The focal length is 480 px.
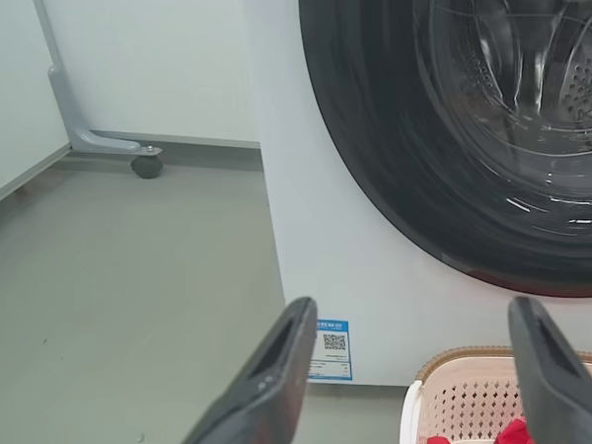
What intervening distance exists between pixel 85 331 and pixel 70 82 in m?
0.78

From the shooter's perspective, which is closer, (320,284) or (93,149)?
(320,284)

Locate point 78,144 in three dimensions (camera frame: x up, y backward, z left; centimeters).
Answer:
(19.0, -143.8, 54.5)

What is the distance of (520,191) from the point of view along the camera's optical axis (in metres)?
0.45

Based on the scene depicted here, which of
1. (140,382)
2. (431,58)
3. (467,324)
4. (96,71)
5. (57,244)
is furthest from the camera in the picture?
(96,71)

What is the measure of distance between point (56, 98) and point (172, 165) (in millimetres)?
291

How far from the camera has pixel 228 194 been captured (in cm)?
125.6

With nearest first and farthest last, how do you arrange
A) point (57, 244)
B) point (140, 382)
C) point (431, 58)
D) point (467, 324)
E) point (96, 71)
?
point (431, 58)
point (467, 324)
point (140, 382)
point (57, 244)
point (96, 71)

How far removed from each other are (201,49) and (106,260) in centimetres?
54.9

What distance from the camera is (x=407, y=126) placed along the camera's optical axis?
44.6cm

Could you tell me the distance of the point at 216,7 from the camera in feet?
3.93

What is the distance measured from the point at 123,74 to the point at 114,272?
0.58 metres

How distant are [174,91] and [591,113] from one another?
108.2 cm

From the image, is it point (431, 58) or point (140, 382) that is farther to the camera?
point (140, 382)

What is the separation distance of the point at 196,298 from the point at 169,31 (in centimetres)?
67.9

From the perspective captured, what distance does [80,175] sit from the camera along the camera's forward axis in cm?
138.6

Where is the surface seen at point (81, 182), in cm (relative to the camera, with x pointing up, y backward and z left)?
(8.9, -135.4, 51.2)

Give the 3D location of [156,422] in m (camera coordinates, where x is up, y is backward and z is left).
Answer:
(-0.269, -0.666, 0.185)

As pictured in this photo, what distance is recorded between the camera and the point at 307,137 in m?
0.49

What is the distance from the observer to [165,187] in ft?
4.29

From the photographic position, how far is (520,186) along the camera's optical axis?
0.45 m

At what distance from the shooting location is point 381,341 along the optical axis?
591mm

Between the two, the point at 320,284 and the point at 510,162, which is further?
the point at 320,284
